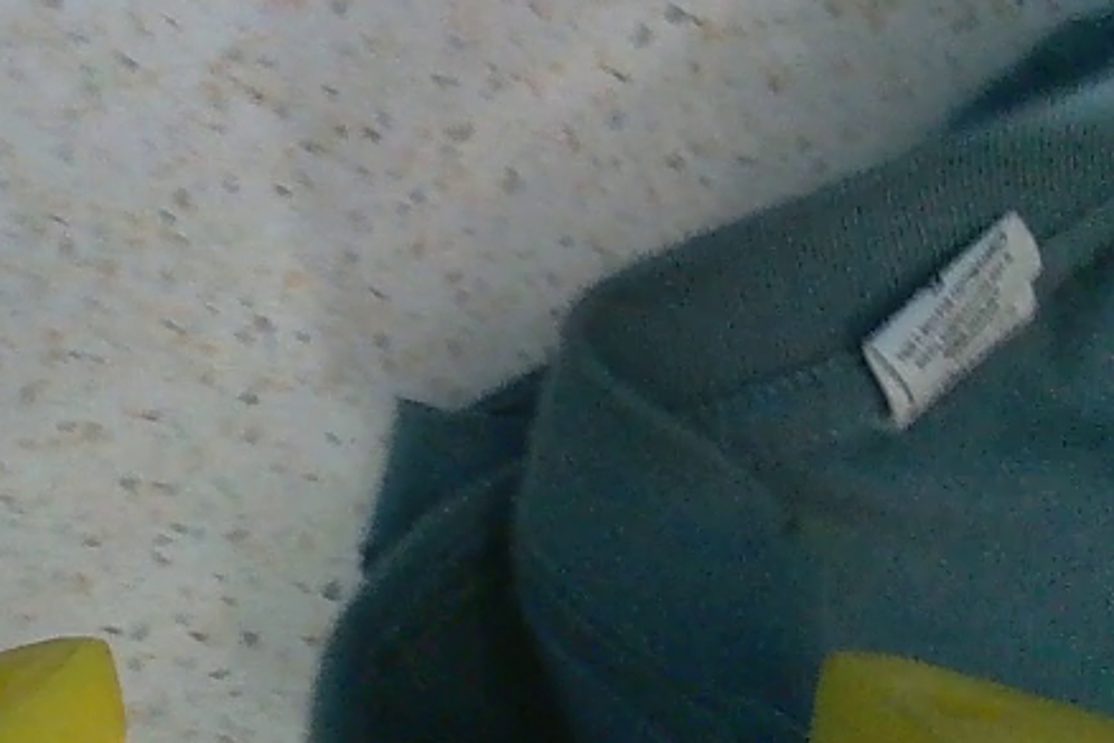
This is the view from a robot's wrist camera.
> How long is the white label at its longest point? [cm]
about 3.1 cm
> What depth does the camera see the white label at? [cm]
about 14.1 cm
